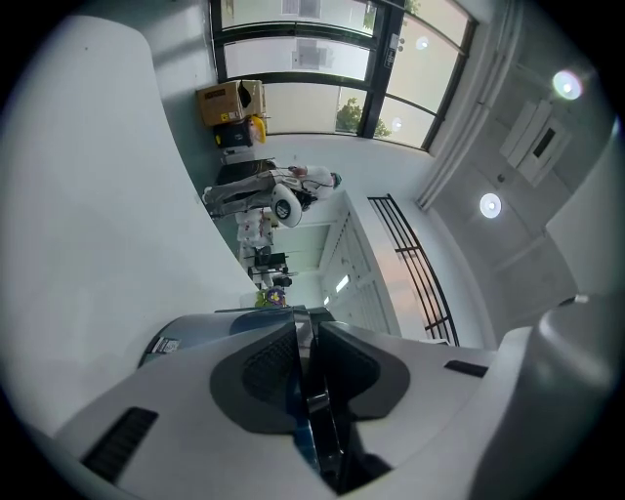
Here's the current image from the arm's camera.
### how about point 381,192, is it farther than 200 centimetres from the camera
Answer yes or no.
Yes.

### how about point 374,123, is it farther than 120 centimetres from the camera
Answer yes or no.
Yes.

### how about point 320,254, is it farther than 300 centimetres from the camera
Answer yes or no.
Yes.

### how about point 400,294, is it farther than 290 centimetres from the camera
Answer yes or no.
No.

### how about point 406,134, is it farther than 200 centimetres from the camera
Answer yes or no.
Yes.

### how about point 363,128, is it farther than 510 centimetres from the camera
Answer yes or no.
No.

